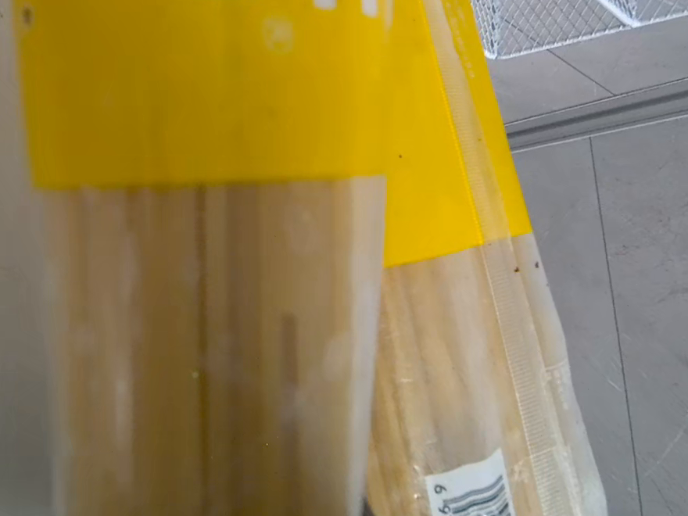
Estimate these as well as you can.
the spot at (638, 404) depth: 76.7 cm
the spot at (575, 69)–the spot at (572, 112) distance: 11.7 cm
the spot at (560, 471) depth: 16.7 cm
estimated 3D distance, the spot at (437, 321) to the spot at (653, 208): 71.0 cm
